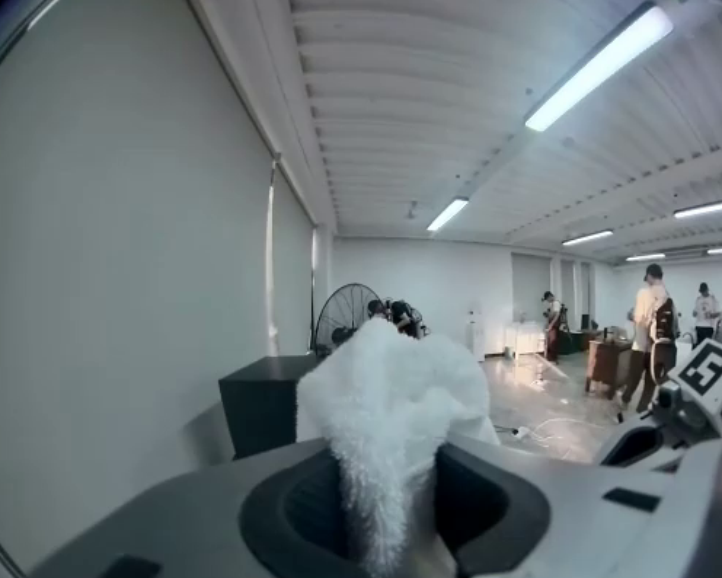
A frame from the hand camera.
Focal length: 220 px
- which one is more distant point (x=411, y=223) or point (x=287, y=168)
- point (x=411, y=223)
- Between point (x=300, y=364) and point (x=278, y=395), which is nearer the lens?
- point (x=278, y=395)
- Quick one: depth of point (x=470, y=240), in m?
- 4.5 meters
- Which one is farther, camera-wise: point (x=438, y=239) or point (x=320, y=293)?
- point (x=438, y=239)
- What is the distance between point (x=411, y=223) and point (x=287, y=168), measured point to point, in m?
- 2.8 meters
